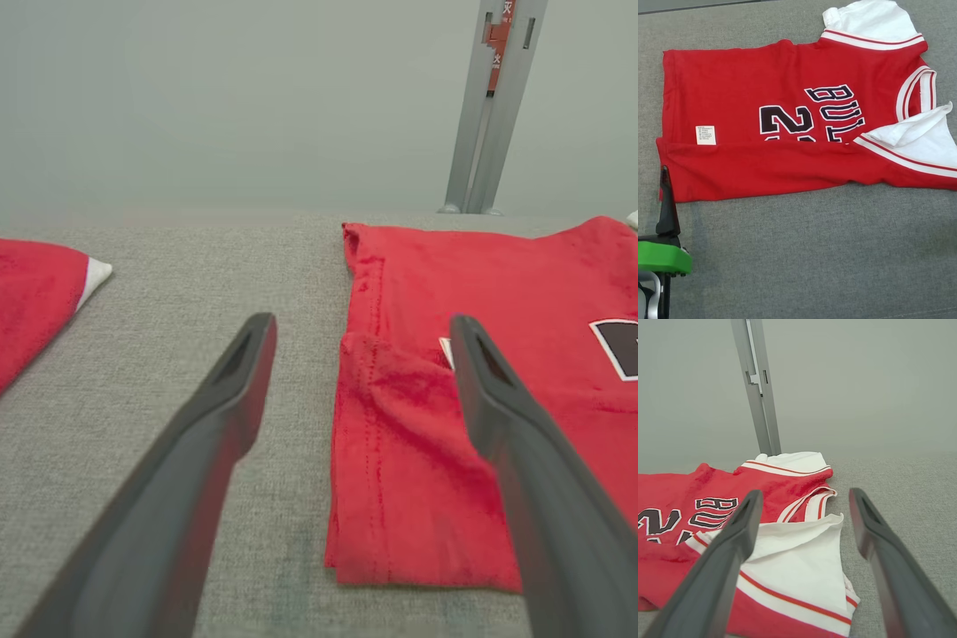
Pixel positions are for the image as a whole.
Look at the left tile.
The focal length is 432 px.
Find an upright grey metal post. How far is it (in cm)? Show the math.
Position in the image: (491, 108)
Edge pixels: (464, 99), (518, 110)
Apparent span = √((518 − 464)² + (110 − 99)²) = 55 px
Real span ≈ 7.6 cm
Depth = focal length × real span / apparent span = 432 × 7.6 / 55 = 59.7 cm
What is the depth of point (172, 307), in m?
0.246
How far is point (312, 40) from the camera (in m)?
0.546
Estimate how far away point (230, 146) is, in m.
0.626
